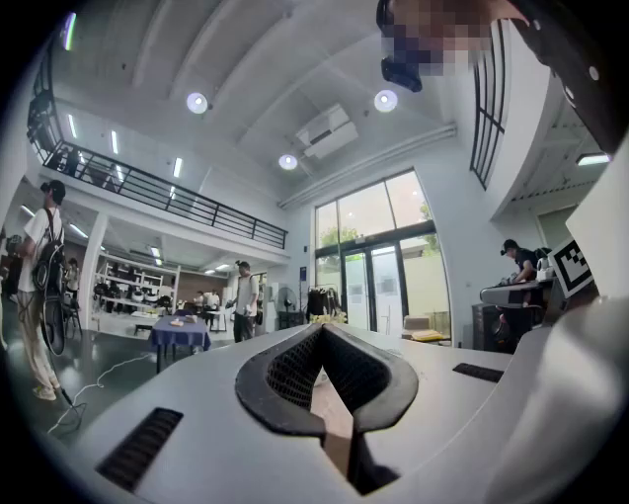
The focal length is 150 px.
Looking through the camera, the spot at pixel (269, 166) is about 5.05 m away.
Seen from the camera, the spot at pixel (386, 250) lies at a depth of 3.51 m.
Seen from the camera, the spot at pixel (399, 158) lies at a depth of 3.49 m.
